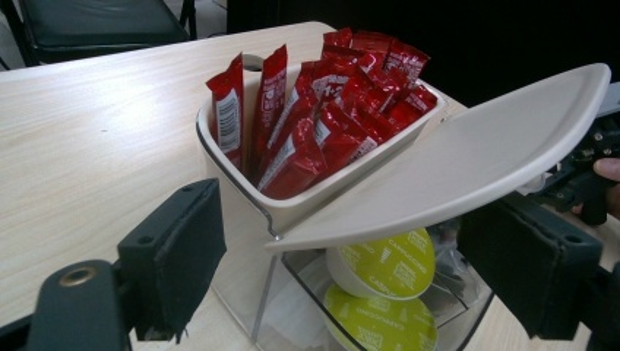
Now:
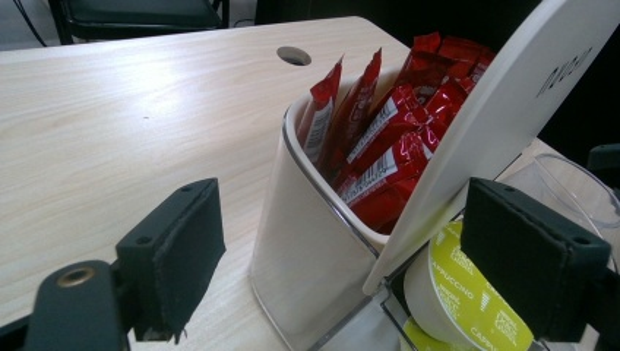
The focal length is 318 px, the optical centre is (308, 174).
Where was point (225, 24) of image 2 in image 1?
[194, 38]
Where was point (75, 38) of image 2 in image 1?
[42, 63]
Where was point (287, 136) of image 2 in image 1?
[199, 129]
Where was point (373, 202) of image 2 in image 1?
[281, 181]
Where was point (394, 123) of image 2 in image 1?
[296, 108]
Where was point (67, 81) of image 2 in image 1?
[24, 102]
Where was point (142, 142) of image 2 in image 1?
[100, 154]
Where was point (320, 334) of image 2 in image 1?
[259, 306]
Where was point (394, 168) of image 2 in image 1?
[292, 150]
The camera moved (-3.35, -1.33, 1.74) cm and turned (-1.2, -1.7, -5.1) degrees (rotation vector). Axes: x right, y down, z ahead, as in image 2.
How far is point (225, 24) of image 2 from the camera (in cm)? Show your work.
Match in image 1: (194, 38)
Lens distortion: small
Without the rotation = (194, 38) rotated by (1.2, 1.7, 5.1) degrees = (216, 22)
Parallax in x = 216 - 225 = -9 px, too small to triangulate
Depth by eye: about 96.2 cm
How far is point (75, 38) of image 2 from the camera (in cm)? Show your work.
Match in image 1: (42, 63)
Lens distortion: small
Without the rotation = (42, 63) rotated by (1.2, 1.7, 5.1) degrees = (66, 36)
Parallax in x = 66 - 75 = -9 px, too small to triangulate
Depth by eye: about 79.1 cm
